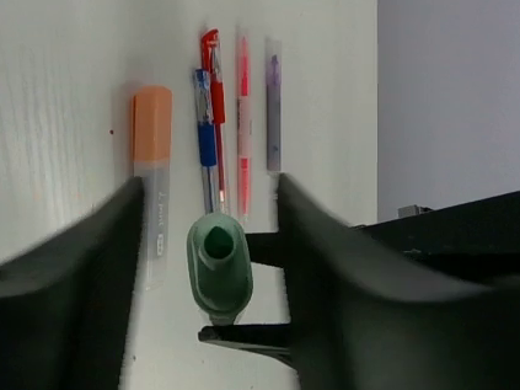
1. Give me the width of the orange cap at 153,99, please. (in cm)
2.1 cm
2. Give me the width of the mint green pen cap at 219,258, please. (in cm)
1.7 cm
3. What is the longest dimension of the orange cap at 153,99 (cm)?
4.1 cm
